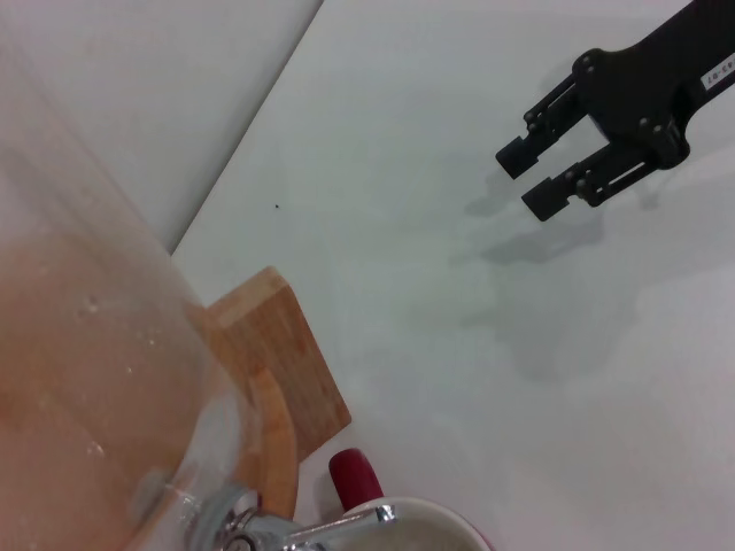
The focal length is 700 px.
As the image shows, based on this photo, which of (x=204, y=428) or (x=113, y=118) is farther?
(x=113, y=118)

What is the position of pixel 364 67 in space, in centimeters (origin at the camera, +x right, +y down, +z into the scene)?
(0.4, -16.6, 54.7)

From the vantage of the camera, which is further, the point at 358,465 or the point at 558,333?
the point at 558,333

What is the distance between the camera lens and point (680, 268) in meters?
0.399

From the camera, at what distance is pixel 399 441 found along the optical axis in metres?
0.372

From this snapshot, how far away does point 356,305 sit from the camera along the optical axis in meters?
0.425

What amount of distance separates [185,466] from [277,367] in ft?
0.298

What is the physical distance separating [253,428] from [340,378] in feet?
0.440

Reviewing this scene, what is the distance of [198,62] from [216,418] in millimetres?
328

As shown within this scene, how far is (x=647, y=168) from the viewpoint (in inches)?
13.00

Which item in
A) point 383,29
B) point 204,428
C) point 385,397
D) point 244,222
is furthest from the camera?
point 383,29

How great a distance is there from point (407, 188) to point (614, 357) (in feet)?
0.571

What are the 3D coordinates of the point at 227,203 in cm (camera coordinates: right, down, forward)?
(-9.2, -5.3, 49.3)

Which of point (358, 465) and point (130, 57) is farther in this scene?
point (130, 57)

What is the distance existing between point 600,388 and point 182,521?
23.6cm

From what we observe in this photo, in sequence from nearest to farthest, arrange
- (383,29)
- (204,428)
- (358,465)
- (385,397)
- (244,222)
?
(204,428), (358,465), (385,397), (244,222), (383,29)

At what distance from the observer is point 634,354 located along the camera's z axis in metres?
0.375

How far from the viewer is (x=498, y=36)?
1.763 feet

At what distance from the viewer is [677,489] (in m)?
0.333

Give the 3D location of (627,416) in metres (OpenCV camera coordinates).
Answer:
(0.136, 0.069, 0.357)

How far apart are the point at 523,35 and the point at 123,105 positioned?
29.7 centimetres

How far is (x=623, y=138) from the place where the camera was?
332 millimetres

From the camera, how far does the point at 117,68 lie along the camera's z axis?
0.420m
